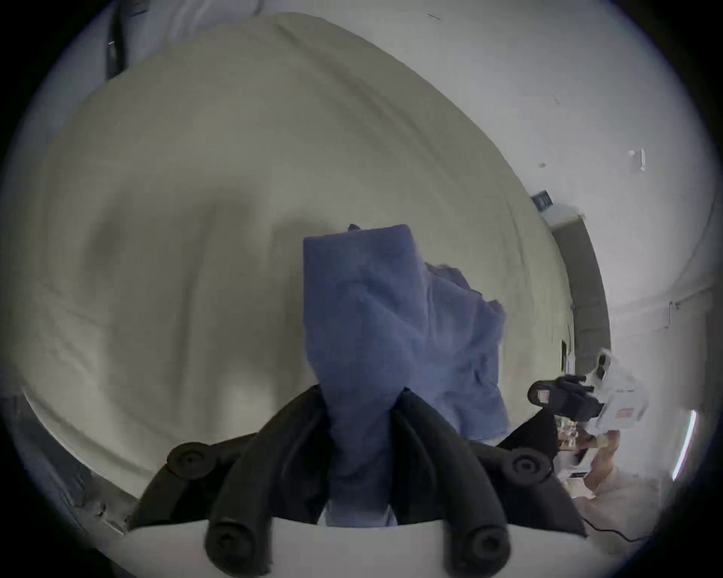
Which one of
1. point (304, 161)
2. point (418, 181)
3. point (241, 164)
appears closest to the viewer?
point (241, 164)

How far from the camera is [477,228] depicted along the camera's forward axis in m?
0.301

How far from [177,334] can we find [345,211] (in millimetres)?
153

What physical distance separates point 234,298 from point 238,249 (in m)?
0.032

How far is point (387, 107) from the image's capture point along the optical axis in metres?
0.254

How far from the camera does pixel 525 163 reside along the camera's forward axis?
85.0 cm

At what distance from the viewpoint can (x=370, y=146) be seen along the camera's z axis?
20.5 cm

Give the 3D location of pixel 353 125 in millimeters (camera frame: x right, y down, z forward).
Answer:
(-10, -190, 199)

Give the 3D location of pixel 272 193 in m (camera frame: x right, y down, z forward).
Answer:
(-0.066, -0.072, 0.139)

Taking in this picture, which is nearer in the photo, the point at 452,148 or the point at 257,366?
the point at 257,366

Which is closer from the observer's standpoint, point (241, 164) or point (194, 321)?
point (194, 321)

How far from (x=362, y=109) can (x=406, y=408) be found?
12.61 inches

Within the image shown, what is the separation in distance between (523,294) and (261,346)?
0.493m

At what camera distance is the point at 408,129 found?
0.866ft

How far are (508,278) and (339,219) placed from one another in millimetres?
345

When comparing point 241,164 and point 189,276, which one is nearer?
point 189,276

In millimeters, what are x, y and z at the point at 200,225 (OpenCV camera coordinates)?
(-107, -43, 111)

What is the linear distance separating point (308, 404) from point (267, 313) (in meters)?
0.072

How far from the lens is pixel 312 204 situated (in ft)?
0.508

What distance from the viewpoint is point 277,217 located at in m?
0.139

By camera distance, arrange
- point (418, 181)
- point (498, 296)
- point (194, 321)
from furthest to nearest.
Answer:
point (498, 296)
point (418, 181)
point (194, 321)

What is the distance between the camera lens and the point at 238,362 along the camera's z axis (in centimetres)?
11.4

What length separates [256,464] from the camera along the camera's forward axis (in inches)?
1.72
